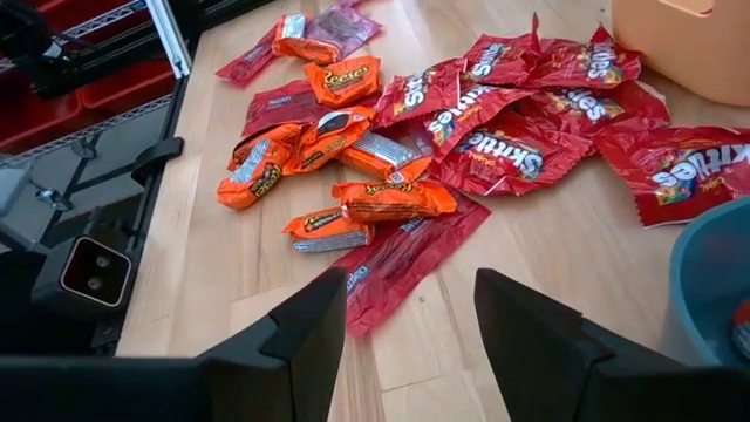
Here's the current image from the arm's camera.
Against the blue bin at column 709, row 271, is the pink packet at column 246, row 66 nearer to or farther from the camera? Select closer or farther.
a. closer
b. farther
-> b.
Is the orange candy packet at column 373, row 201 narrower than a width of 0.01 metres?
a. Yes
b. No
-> b.
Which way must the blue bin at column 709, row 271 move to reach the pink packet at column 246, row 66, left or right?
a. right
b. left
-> b.
